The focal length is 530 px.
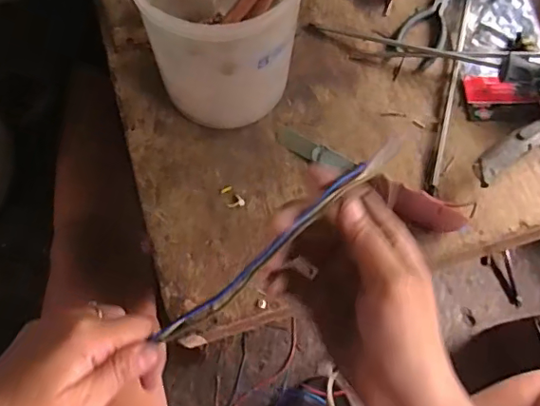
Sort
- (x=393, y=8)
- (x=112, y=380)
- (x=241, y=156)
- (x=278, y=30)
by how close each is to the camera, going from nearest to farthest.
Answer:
(x=112, y=380) < (x=278, y=30) < (x=241, y=156) < (x=393, y=8)

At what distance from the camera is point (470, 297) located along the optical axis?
812mm

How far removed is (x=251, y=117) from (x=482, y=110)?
0.23 m

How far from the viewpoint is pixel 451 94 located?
536 mm

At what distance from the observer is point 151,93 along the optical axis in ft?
1.71

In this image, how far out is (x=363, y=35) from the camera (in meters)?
0.56

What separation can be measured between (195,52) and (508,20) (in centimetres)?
37.5

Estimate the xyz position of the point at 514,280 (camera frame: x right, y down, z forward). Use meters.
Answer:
(0.361, 0.110, 0.813)

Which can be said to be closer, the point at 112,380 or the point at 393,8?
the point at 112,380

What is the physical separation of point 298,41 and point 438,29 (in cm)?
15.3

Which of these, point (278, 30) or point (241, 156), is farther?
point (241, 156)

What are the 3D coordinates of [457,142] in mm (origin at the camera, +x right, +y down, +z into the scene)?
(185, -63, 524)

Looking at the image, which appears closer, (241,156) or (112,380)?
(112,380)

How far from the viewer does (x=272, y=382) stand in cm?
75.9

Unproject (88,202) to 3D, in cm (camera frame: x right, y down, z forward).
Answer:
(-22.7, -0.4, 65.4)

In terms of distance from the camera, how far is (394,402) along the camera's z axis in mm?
294

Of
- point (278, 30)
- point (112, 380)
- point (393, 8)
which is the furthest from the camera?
point (393, 8)

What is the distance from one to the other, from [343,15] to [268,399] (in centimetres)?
51.3

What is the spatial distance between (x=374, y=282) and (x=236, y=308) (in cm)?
19.7

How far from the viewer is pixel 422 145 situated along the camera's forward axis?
1.711 feet

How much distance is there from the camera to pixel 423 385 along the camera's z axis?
0.28 metres

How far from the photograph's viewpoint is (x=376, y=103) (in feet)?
1.75

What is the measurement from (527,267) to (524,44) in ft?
1.34
